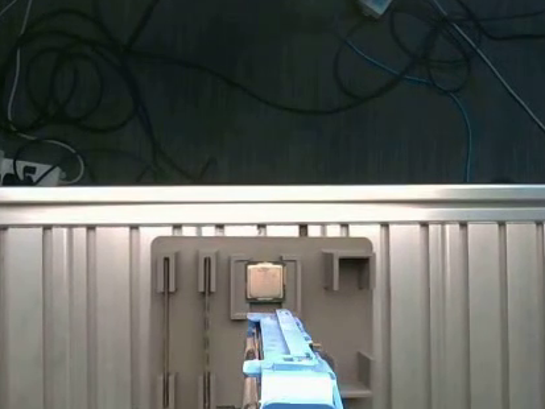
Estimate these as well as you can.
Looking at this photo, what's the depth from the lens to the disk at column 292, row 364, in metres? 0.13
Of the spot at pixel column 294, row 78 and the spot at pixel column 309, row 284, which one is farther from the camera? spot at pixel column 294, row 78
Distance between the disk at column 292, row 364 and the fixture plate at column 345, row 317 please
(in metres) 0.36
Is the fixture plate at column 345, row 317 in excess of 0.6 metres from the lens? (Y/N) N
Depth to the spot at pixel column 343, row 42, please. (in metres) 1.34
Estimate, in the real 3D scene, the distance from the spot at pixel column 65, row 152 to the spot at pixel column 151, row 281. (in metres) 0.90
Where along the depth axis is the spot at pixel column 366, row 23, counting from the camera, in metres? 1.35
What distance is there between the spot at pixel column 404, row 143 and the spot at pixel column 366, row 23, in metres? 0.32
